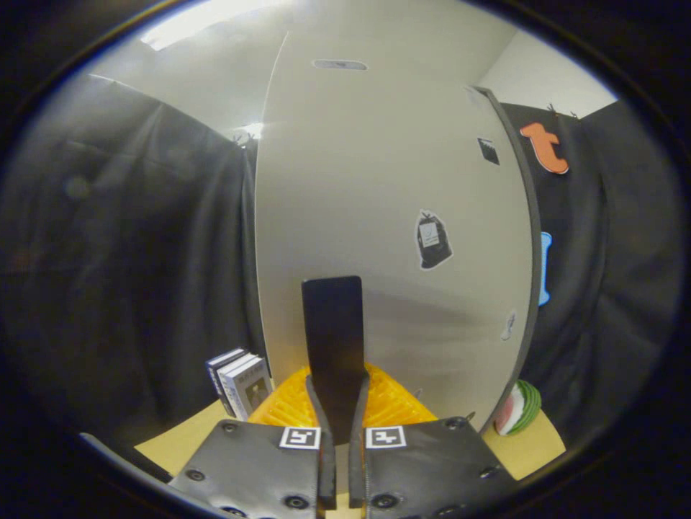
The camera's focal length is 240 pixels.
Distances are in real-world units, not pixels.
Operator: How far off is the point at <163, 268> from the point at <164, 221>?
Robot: About 7.1 inches.
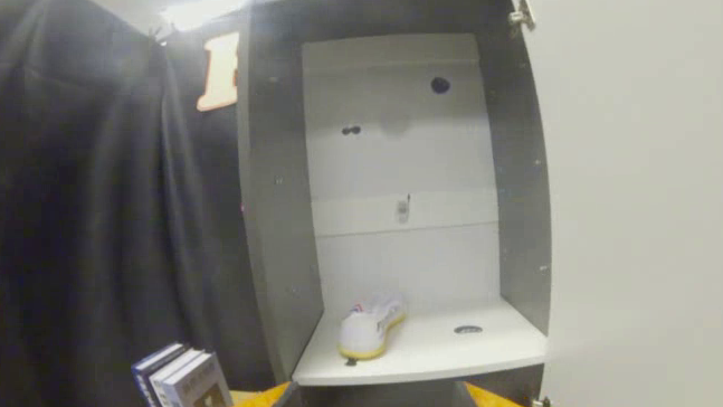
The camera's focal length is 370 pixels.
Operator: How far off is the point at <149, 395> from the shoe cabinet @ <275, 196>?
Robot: About 19.5 inches.
